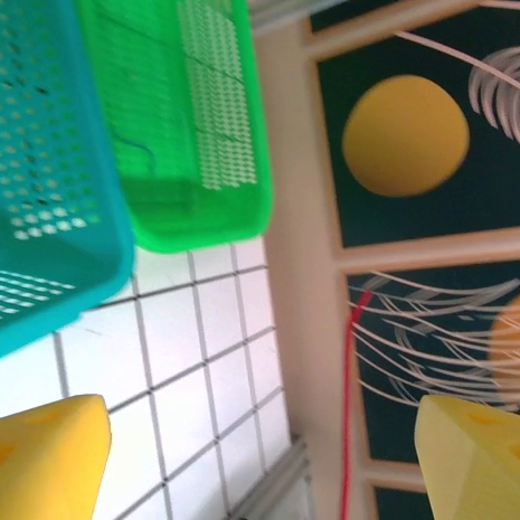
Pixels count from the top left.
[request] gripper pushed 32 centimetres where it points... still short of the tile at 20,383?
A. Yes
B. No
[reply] B. No
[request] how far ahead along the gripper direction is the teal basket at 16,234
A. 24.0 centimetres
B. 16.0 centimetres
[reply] A. 24.0 centimetres
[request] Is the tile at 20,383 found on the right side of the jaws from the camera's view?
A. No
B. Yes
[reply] A. No
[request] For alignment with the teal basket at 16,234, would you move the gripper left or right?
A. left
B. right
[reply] A. left
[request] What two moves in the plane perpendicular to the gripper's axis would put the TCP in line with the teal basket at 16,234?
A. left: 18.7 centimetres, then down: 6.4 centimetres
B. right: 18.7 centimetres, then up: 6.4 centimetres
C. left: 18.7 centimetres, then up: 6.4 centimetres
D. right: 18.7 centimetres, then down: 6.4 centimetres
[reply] A. left: 18.7 centimetres, then down: 6.4 centimetres
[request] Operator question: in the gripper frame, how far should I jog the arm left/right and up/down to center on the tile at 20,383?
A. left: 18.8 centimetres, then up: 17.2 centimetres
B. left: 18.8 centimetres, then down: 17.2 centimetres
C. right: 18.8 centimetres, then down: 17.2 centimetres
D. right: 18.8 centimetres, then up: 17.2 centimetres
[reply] B. left: 18.8 centimetres, then down: 17.2 centimetres
